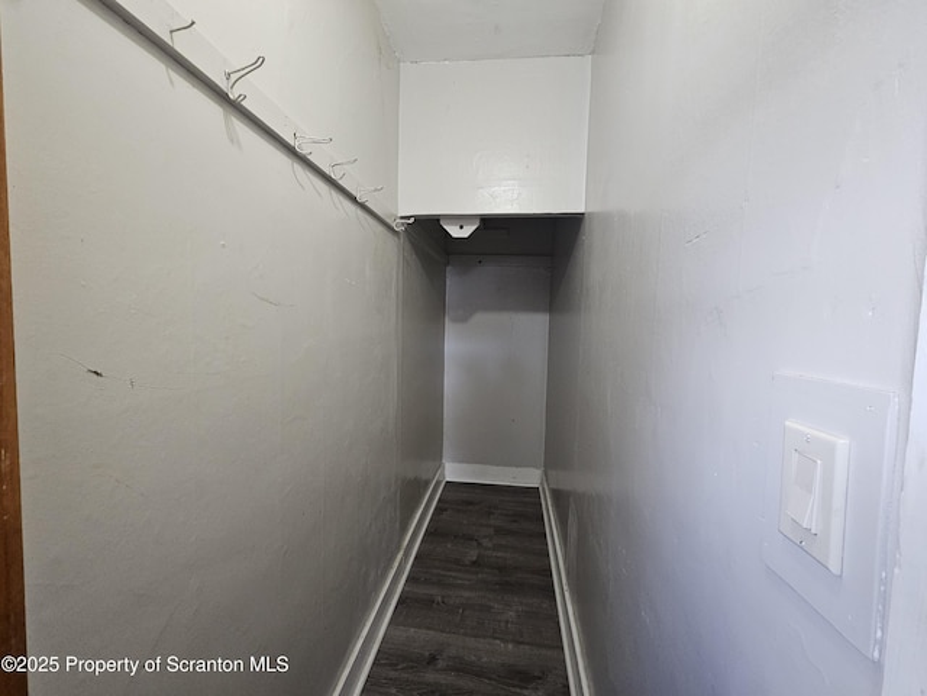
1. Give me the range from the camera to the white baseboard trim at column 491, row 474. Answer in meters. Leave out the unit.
3.529
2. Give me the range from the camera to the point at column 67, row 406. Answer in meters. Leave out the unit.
0.936
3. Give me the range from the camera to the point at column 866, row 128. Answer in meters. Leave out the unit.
0.805
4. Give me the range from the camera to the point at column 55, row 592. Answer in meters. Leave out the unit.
0.930
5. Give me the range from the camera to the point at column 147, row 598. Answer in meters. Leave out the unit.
1.039
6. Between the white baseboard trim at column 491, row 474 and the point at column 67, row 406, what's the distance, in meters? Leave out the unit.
2.910
